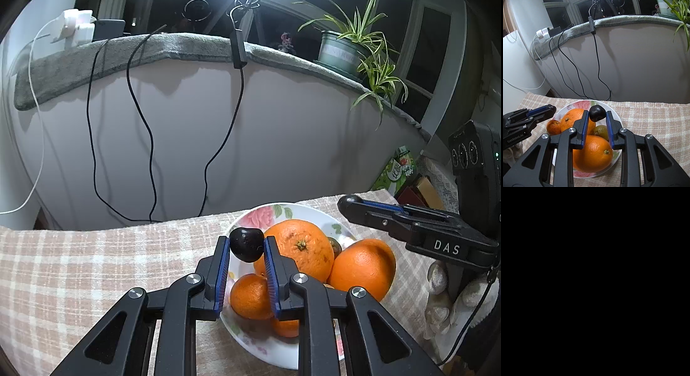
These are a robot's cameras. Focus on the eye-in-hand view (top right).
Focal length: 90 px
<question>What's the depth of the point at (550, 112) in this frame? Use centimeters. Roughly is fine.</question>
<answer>From the lens, the point at (550, 112) is about 16 cm away.</answer>
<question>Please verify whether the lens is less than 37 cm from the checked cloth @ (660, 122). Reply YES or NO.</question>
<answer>YES.</answer>
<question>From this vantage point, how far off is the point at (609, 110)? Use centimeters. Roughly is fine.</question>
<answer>From the viewpoint of this photo, the point at (609, 110) is 18 cm away.</answer>
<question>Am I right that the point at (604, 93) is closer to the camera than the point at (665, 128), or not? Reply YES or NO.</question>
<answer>NO.</answer>
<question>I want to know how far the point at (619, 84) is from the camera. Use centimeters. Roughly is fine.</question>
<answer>From the lens, the point at (619, 84) is about 41 cm away.</answer>
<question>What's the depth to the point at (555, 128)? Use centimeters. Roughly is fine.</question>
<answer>Looking through the camera, the point at (555, 128) is about 16 cm away.</answer>
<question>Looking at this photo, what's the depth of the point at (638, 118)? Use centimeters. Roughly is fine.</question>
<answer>The distance from the camera to the point at (638, 118) is 18 cm.</answer>
